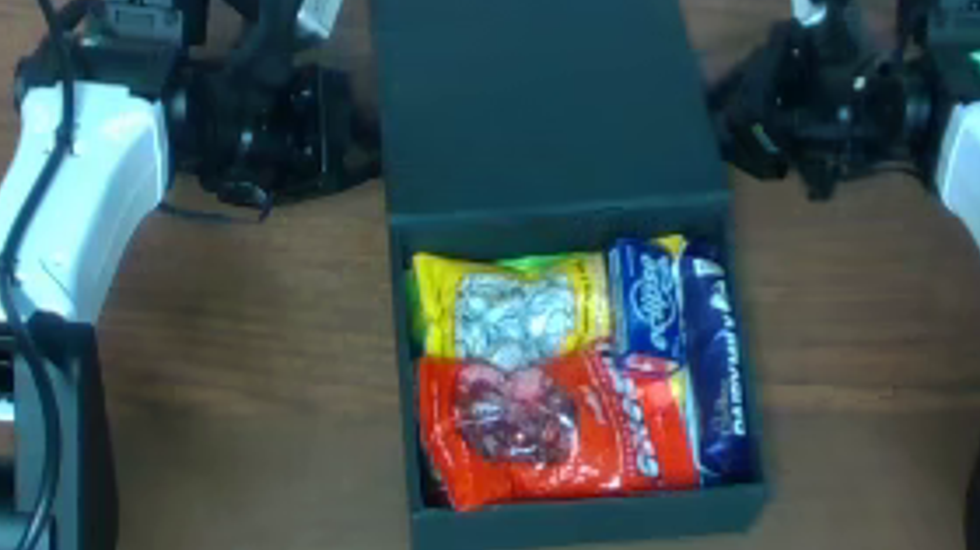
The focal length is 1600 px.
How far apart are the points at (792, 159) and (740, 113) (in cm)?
4.8
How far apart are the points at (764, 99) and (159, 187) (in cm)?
35.2
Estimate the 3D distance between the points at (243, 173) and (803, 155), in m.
0.327
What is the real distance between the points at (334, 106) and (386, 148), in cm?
8.4
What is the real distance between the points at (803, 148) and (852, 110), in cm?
4.1
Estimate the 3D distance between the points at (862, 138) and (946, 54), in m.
0.102
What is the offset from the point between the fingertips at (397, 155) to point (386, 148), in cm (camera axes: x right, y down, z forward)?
-0.6, -0.1, -1.4
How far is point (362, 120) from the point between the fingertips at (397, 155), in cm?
4.3
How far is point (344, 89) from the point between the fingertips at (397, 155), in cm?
9.4
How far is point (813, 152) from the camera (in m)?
0.931
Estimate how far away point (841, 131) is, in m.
0.908
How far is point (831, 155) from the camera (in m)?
0.928
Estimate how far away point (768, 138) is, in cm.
92.4
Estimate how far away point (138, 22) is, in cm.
82.3
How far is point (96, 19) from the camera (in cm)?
82.3
